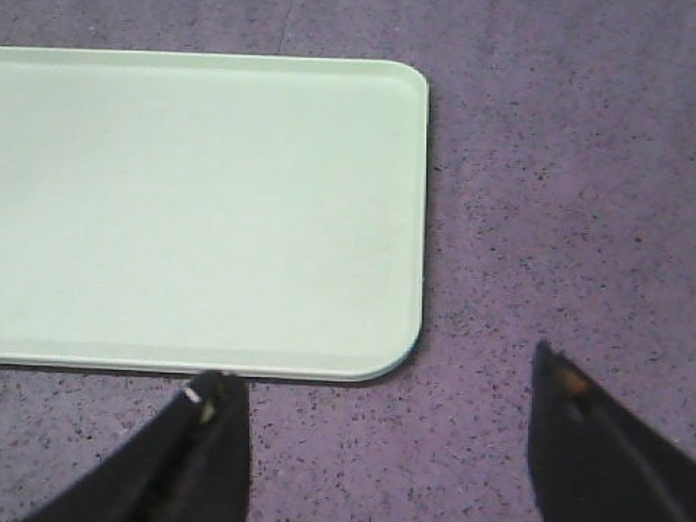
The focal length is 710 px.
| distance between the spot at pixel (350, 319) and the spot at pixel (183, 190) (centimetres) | 14 |
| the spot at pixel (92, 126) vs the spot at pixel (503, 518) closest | spot at pixel (503, 518) |
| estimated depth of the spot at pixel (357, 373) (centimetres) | 33 |
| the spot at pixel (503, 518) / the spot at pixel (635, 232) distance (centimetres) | 18 |
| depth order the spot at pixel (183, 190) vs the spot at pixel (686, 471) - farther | spot at pixel (183, 190) |
